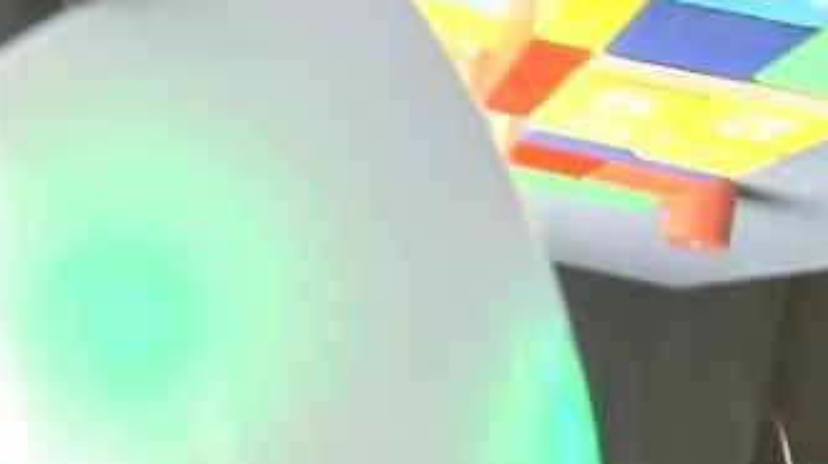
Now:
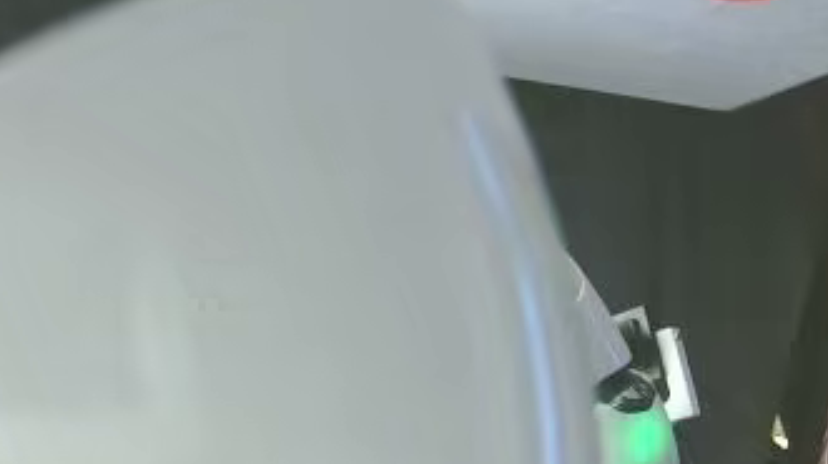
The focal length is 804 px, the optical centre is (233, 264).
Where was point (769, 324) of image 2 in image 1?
out of view
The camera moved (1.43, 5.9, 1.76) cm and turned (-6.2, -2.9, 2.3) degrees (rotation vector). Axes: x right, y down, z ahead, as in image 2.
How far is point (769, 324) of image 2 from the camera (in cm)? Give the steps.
In image 1: out of view, so can't triangulate
Depth by eye ≈ 88.5 cm
